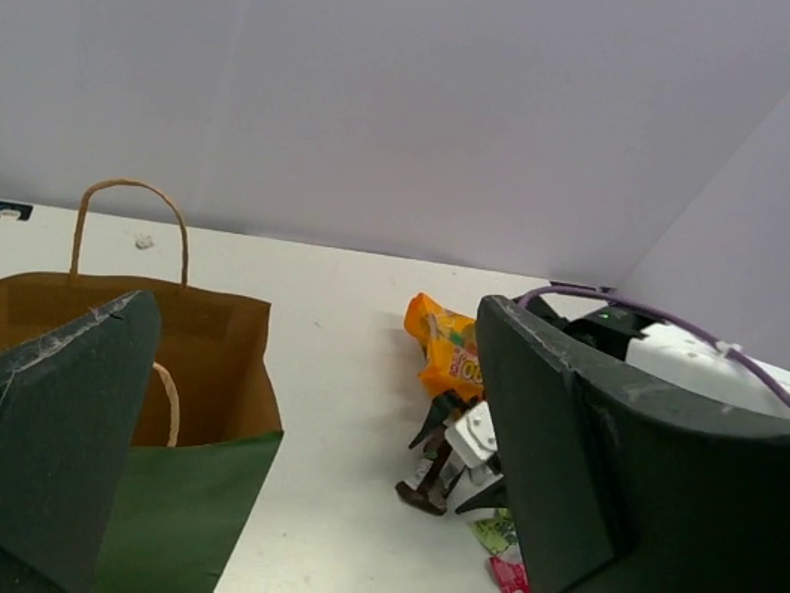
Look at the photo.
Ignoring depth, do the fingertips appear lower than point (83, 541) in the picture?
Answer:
No.
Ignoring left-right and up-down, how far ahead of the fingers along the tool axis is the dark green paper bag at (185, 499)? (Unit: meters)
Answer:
Around 0.025 m to go.
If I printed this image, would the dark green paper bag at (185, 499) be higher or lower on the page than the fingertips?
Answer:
In the image, the dark green paper bag at (185, 499) appears lower than the fingertips.
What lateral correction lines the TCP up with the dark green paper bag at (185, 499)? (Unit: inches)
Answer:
Looks like 3.6 in left.
